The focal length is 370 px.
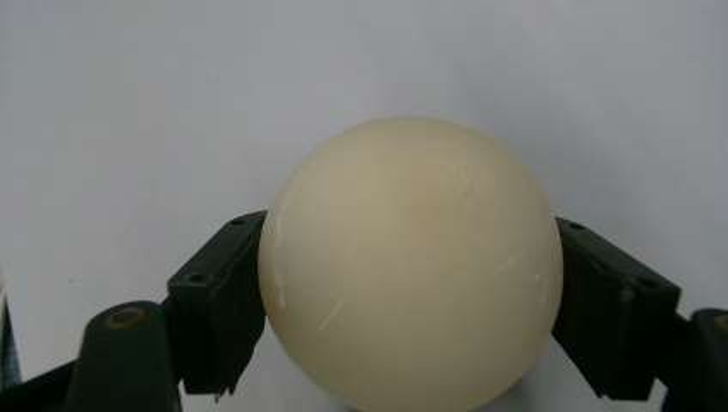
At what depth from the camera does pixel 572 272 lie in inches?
2.83

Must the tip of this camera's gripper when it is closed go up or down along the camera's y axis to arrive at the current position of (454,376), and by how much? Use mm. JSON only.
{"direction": "down", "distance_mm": 22}

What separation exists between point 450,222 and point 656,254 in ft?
0.316

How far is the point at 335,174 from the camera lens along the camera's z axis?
7.1 cm

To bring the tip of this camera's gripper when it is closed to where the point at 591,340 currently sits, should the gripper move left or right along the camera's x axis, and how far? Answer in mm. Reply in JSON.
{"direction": "right", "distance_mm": 32}

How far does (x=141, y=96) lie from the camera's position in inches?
5.75

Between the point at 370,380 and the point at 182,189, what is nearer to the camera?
the point at 370,380

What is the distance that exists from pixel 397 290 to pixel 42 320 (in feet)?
0.453

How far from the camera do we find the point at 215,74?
0.146 meters

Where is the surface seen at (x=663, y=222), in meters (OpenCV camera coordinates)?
(0.098, 0.005, 0.121)

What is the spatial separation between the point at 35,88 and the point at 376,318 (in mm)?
175

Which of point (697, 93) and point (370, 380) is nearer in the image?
point (370, 380)

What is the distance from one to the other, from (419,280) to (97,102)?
15.3cm

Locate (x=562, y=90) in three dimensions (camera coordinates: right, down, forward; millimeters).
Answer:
(71, -41, 133)

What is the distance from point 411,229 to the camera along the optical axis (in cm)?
6.4

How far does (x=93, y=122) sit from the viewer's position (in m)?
0.145

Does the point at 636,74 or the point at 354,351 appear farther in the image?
the point at 636,74

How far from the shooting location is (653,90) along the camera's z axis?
5.15 inches

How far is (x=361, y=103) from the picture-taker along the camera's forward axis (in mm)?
138

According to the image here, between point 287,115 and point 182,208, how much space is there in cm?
5.1

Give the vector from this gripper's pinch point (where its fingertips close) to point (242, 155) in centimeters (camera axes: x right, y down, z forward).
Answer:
(-5.3, -2.5, 2.5)

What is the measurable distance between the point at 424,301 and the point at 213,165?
10.4 cm

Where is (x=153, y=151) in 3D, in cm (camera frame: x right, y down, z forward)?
(-7.9, -2.0, 14.0)

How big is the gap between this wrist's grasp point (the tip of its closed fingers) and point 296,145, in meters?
0.050

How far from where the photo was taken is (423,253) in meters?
0.063
